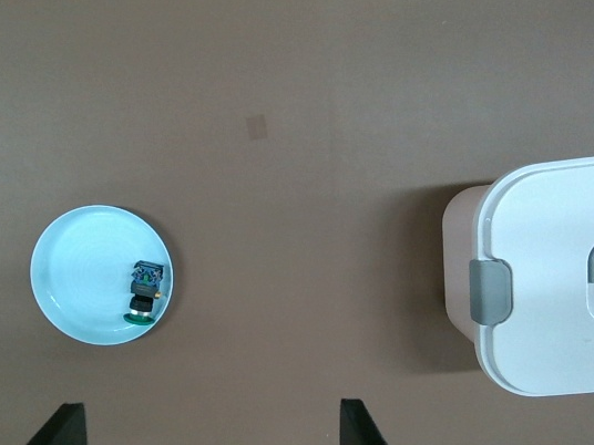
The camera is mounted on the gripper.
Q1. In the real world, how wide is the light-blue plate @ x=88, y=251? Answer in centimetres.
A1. 18.2 centimetres

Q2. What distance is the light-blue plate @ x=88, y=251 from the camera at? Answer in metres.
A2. 0.564 metres

